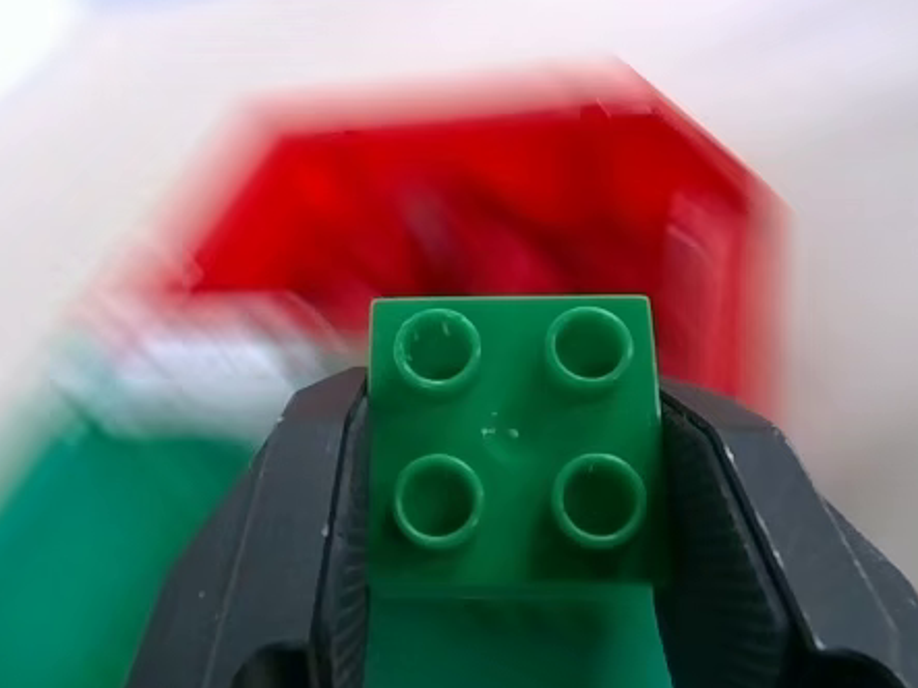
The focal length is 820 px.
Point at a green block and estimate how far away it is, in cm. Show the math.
Position in the image: (514, 407)
Endpoints: (515, 300), (519, 585)
Apparent span = sqrt((519 - 515)^2 + (585 - 300)^2) = 285 px
Real span ≈ 3.0 cm
Distance from the camera = focal length * real span / apparent span = 820 * 3.0 / 285 = 8.6 cm
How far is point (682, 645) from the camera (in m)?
0.07
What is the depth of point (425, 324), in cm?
9.0
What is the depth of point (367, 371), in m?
0.09
